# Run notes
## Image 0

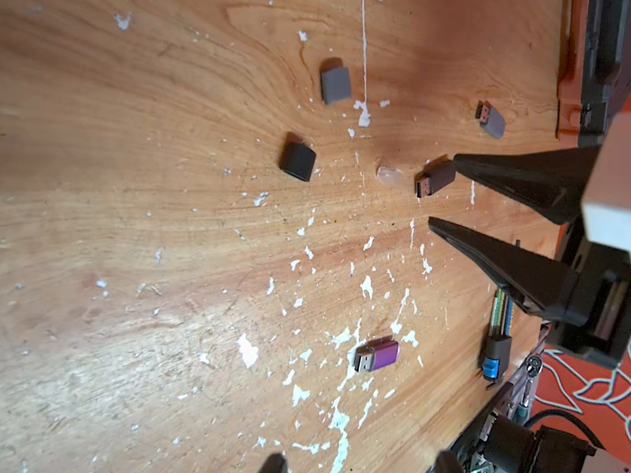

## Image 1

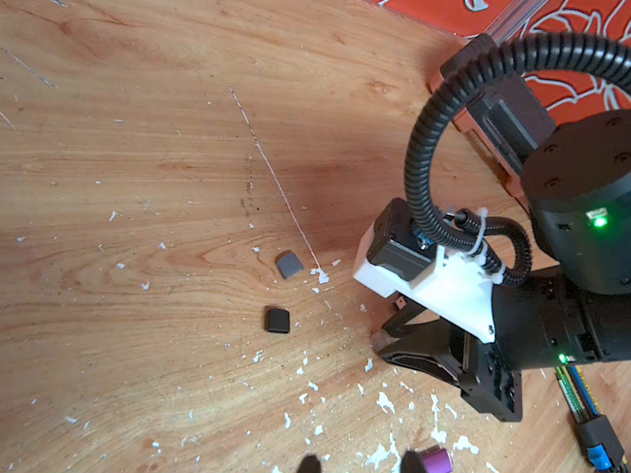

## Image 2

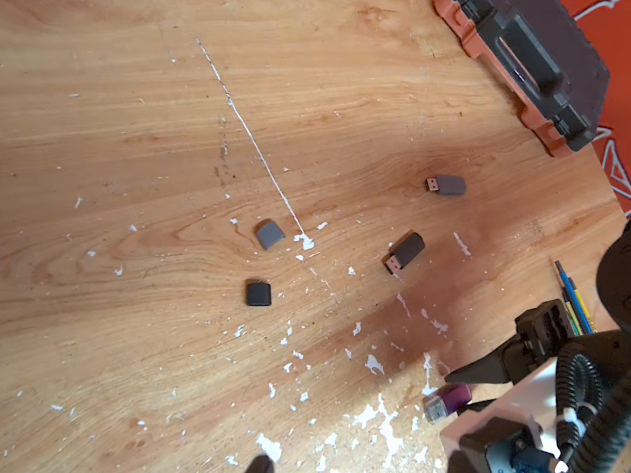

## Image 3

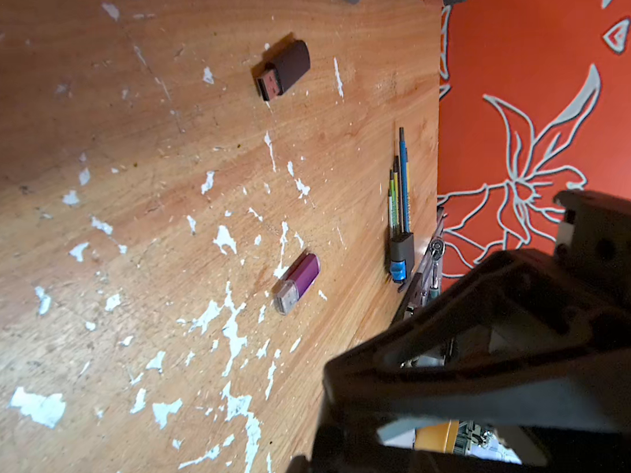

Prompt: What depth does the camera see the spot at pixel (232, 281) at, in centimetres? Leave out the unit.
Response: 21.5

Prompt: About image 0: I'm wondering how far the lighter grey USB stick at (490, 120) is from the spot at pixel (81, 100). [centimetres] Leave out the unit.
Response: 30.9

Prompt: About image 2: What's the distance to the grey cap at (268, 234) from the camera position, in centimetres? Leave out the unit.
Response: 30.0

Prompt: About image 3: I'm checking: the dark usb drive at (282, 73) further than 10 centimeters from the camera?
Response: yes

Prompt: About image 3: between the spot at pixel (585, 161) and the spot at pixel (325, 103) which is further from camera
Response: spot at pixel (585, 161)

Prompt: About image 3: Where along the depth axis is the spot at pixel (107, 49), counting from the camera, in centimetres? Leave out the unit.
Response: 14.5

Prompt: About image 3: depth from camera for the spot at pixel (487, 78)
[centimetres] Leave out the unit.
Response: 65.7

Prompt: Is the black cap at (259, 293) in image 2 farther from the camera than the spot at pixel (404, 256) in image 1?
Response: yes

